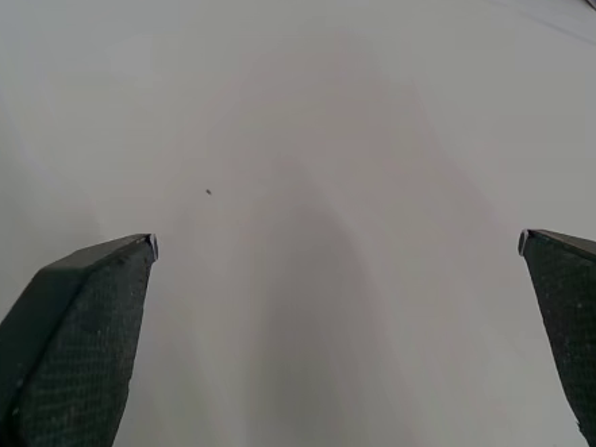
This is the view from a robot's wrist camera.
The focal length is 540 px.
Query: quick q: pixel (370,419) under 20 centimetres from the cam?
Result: yes
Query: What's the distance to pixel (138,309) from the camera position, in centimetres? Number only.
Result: 10
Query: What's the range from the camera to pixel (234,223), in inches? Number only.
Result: 6
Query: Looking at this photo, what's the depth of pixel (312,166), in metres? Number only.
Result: 0.16
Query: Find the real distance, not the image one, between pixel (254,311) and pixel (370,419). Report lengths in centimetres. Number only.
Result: 4
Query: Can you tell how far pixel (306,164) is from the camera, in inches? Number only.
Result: 6
